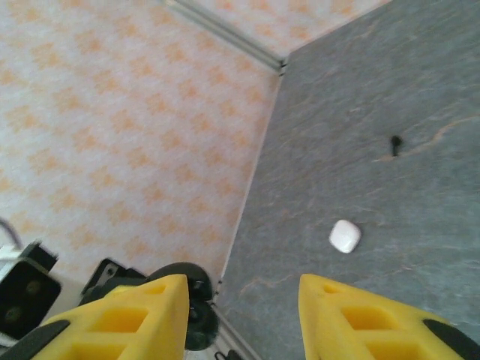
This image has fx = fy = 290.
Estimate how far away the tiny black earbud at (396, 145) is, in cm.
42.8
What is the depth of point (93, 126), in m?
0.673
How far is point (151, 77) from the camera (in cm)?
72.9
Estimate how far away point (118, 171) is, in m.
0.703
